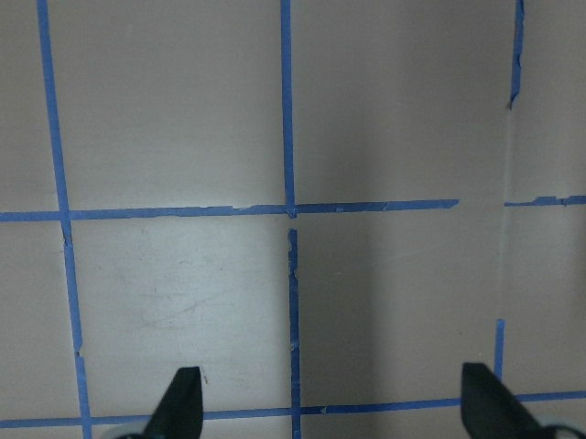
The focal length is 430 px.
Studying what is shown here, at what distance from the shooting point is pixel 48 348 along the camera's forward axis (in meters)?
0.472

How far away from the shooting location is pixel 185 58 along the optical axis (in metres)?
0.427

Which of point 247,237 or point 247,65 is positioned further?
point 247,237

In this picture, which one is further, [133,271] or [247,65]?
[133,271]

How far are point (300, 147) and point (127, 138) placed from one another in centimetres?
17.8

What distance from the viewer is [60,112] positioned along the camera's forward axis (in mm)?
430

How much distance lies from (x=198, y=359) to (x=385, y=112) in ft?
1.122

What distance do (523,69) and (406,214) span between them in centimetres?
19.3

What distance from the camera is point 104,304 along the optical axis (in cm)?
46.8

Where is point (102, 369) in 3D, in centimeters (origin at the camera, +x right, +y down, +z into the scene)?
(-22.3, 17.1, 48.1)

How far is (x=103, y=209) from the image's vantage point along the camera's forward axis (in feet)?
1.476

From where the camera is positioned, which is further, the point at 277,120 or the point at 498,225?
the point at 498,225

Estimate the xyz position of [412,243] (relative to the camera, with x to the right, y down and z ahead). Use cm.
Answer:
(12.4, 2.8, 47.6)

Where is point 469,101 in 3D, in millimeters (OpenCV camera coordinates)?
(178, -123, 451)

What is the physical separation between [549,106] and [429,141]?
5.28 inches

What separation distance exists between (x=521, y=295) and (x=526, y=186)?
128mm

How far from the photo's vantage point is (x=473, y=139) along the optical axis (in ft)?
1.506

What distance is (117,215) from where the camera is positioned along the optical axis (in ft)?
1.482

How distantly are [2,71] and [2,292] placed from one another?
0.752ft

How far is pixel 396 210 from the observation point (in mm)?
468

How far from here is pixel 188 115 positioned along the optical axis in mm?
437
